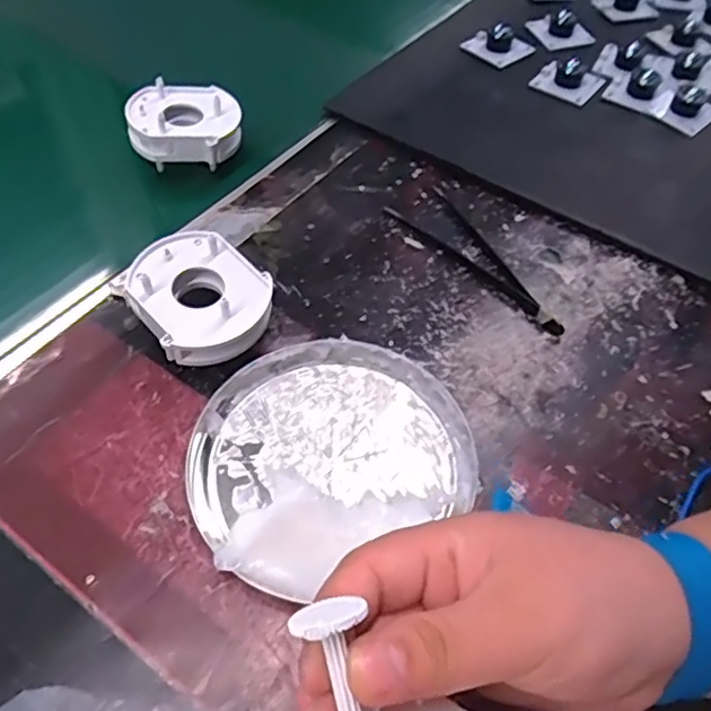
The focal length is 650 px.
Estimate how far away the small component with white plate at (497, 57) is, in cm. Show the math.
Opposite edges: (460, 45), (535, 50)
Real size across the line of sight ≈ 6.0 cm
Apparent size = √((535 − 460)² + (50 − 45)²) = 75 px
Depth = focal length × real size ÷ apparent size = 650 × 6.0 ÷ 75 = 52.0 cm
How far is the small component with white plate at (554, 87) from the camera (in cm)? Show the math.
Opposite edges: (544, 66), (588, 100)
Real size across the line of sight ≈ 4.2 cm
Apparent size = √((588 − 544)² + (100 − 66)²) = 56 px
Depth = focal length × real size ÷ apparent size = 650 × 4.2 ÷ 56 = 48.8 cm
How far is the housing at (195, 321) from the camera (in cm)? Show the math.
Opposite edges: (155, 241), (247, 349)
Real size across the line of sight ≈ 7.4 cm
Apparent size = √((247 − 155)² + (349 − 241)²) = 142 px
Depth = focal length × real size ÷ apparent size = 650 × 7.4 ÷ 142 = 33.9 cm
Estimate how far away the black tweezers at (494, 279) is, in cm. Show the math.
Opposite edges: (390, 207), (560, 336)
Real size across the line of sight ≈ 12.6 cm
Apparent size = √((560 − 390)² + (336 − 207)²) = 213 px
Depth = focal length × real size ÷ apparent size = 650 × 12.6 ÷ 213 = 38.5 cm
